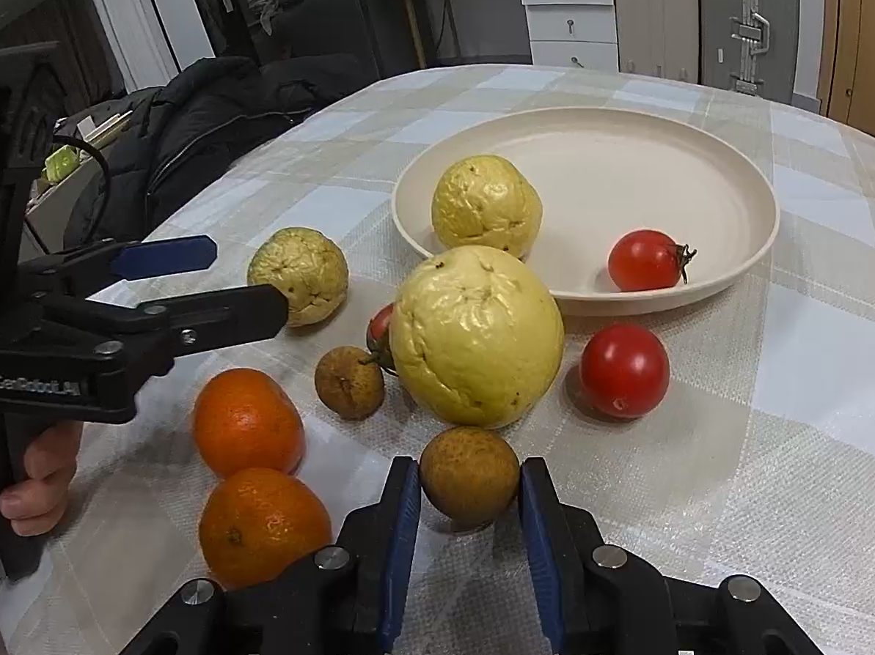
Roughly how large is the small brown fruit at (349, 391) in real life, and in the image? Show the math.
True size ~ 2.6 cm
Endpoints: (349, 346), (349, 419)
Size in the image = 419 - 346 = 73 px
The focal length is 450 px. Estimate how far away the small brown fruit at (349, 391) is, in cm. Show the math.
Distance = focal length * true size / size in the image = 450 * 2.6 / 73 = 16.0 cm
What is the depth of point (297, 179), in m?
0.330
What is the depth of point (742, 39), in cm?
96.2
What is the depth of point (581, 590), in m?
0.071
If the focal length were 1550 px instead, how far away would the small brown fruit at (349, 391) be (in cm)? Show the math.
Distance = focal length * true size / size in the image = 1550 * 2.6 / 73 = 55.2 cm
